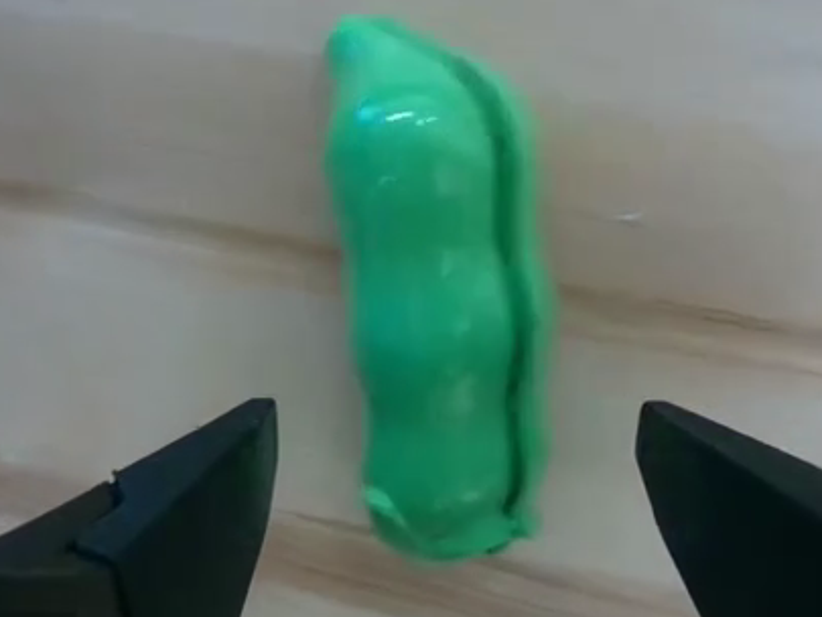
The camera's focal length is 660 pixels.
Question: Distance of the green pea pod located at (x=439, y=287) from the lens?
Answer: Estimated at 10.3 cm.

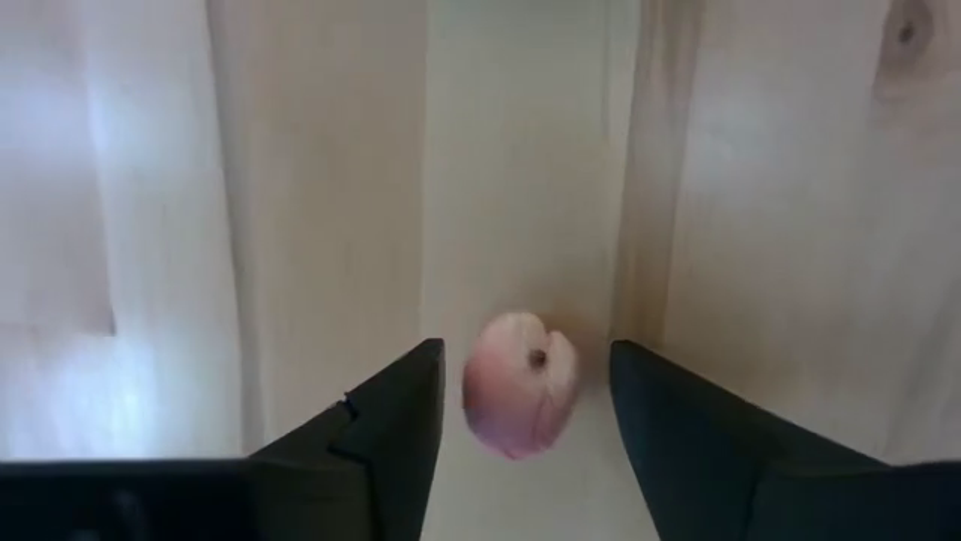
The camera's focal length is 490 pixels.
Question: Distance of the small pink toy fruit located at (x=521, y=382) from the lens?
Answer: Estimated at 9.8 cm.

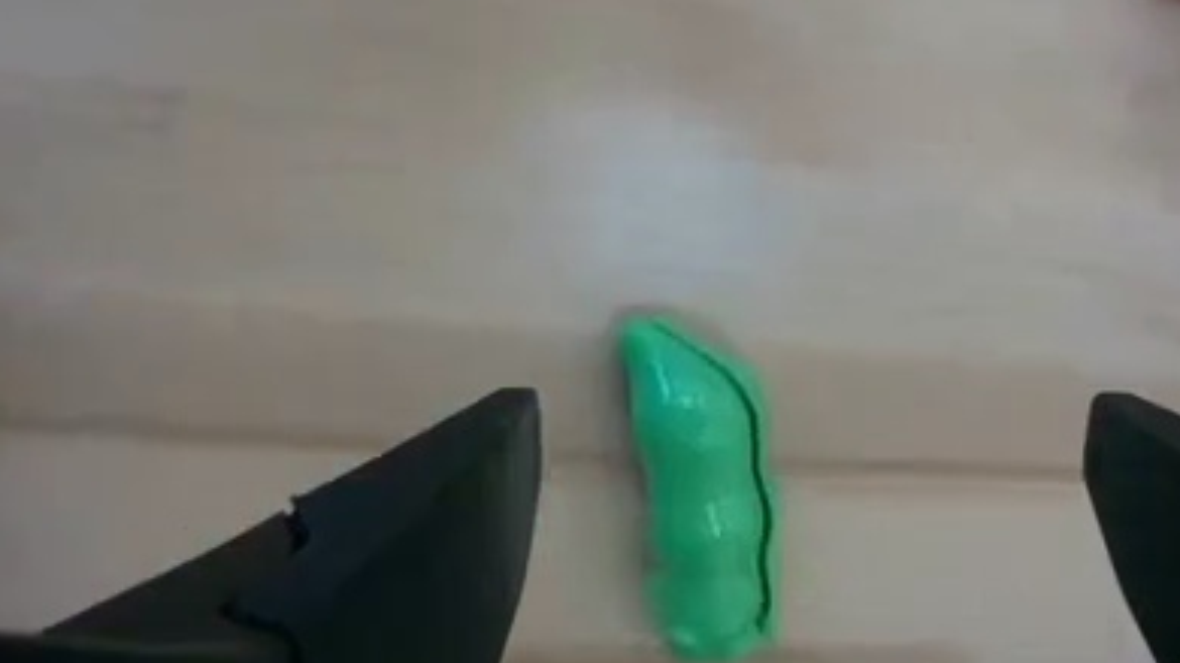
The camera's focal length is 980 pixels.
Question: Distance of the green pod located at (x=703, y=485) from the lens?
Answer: Estimated at 22.9 cm.

